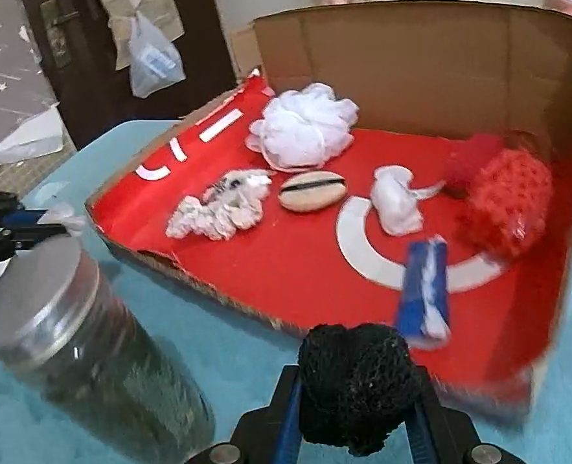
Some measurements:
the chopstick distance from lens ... Not found.
blue packet pixel ... (423, 287)
more distant: pixel (56, 328) or pixel (199, 232) ... Pixel (199, 232).
